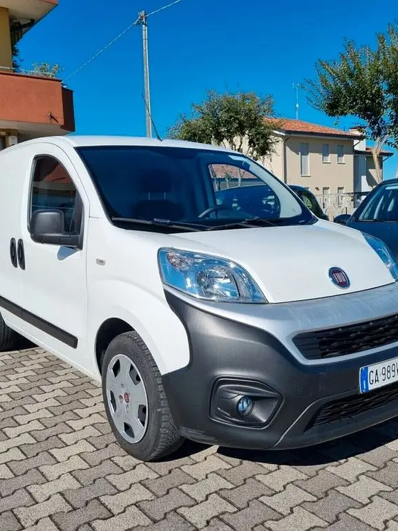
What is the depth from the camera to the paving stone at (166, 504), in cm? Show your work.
Opposite edges: (149, 519), (190, 498)
Physical size parallel to the image plane ≈ 21.7 cm
Size in the image = sqrt((190 - 149)^2 + (519 - 498)^2) = 46 px
Focal length ≈ 520 px
Depth = focal length * physical size / size in the image = 520 * 21.7 / 46 = 245.3 cm
